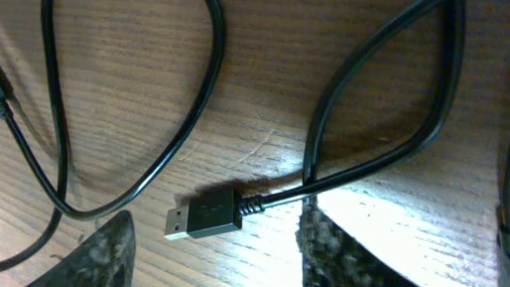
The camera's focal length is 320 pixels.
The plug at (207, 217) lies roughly 1.2 inches from the fingertips.
